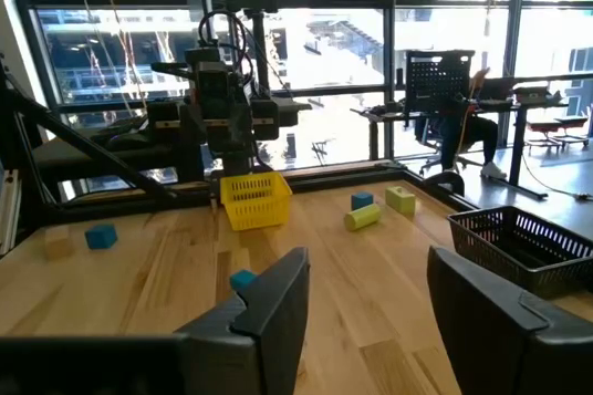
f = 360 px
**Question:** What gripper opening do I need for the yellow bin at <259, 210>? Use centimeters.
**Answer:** 10.2 centimeters

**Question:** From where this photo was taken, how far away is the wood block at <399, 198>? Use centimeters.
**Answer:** 64.8 centimeters

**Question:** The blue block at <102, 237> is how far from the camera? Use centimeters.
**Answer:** 54.8 centimeters

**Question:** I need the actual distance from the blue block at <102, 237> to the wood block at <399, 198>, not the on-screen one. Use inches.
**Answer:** 19.2 inches

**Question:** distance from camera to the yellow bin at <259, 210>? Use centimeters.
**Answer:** 59.3 centimeters

